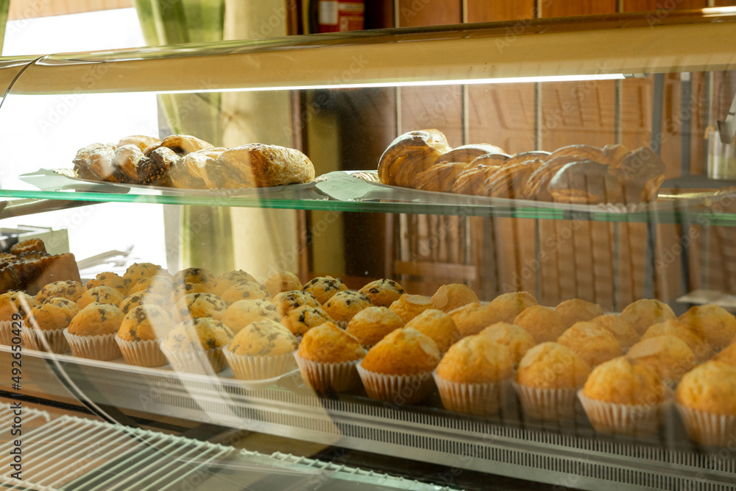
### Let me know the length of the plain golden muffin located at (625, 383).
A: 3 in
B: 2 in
A

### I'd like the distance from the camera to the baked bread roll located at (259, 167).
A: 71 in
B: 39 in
B

